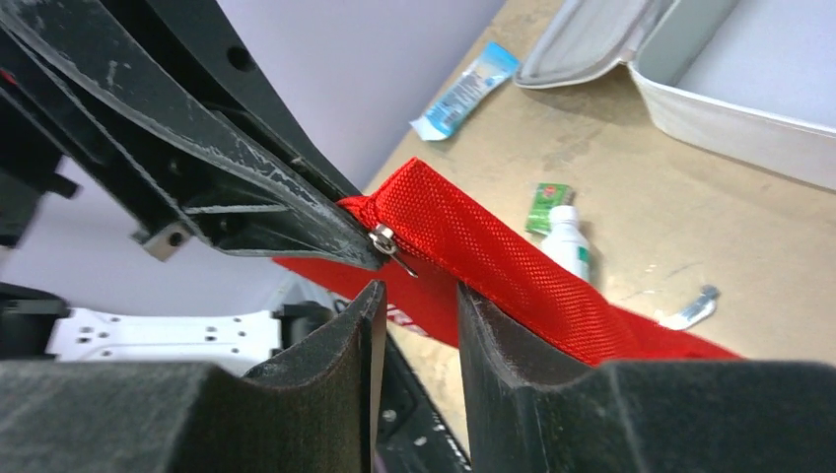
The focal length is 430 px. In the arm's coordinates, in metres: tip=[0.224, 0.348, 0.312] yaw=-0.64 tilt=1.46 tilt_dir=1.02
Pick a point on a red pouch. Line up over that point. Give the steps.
Red pouch: at (459, 245)
Where the gripper would land: (421, 287)
Gap right in the image ≈ 0.026 m
Gap up in the image ≈ 0.000 m
Image right, in the arm's axes = (cos(yaw), sin(yaw)) = (cos(-0.64), sin(-0.64)) = (0.802, -0.597)
Image up, in the arm's axes = (-sin(yaw), cos(yaw)) = (0.597, 0.802)
Move = gap right * image right + gap up * image up = 0.026 * (0.802, -0.597) + 0.000 * (0.597, 0.802) = (0.021, -0.016) m
Target = tip + move = (0.224, 0.348) + (0.021, -0.016) = (0.245, 0.332) m
Length of the move = sqrt(0.021^2 + (-0.016)^2) = 0.026 m
Lined up already (within 0.02 m)? 0.026 >= 0.02, so no
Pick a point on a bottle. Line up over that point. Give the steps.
Bottle: at (564, 245)
Where the gripper would land: (421, 287)
Gap right in the image ≈ -0.034 m (measured parallel to the ground, though from here the point appears right of the landing spot)
Gap up in the image ≈ 0.142 m
Image right, in the arm's axes = (cos(yaw), sin(yaw)) = (cos(-0.64), sin(-0.64)) = (0.802, -0.597)
Image up, in the arm's axes = (-sin(yaw), cos(yaw)) = (0.597, 0.802)
Move = gap right * image right + gap up * image up = -0.034 * (0.802, -0.597) + 0.142 * (0.597, 0.802) = (0.058, 0.134) m
Target = tip + move = (0.224, 0.348) + (0.058, 0.134) = (0.282, 0.482) m
Length of the move = sqrt(0.058^2 + 0.134^2) = 0.146 m
Lined up already (within 0.02 m)? 0.146 >= 0.02, so no
